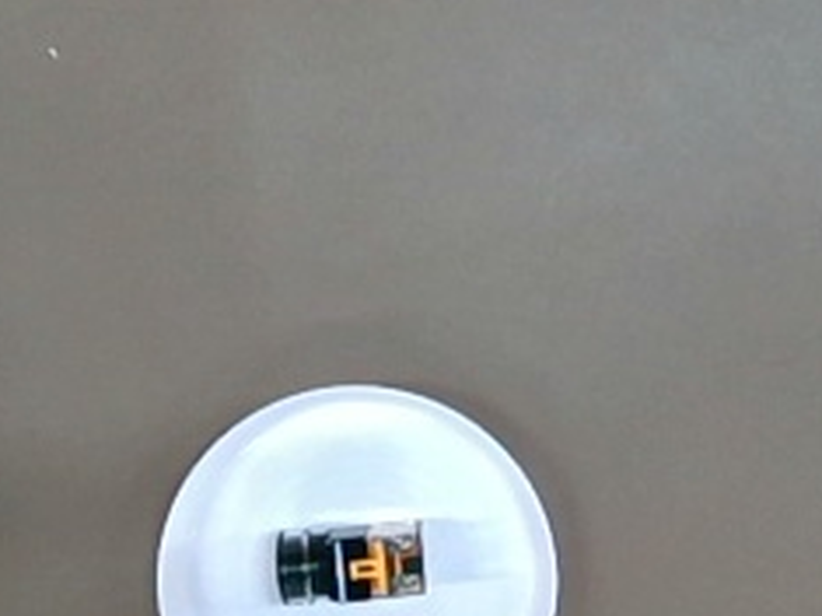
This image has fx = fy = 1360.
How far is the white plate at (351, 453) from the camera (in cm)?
62.7
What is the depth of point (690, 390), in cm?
63.4
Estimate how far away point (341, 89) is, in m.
0.619
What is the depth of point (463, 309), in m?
0.629
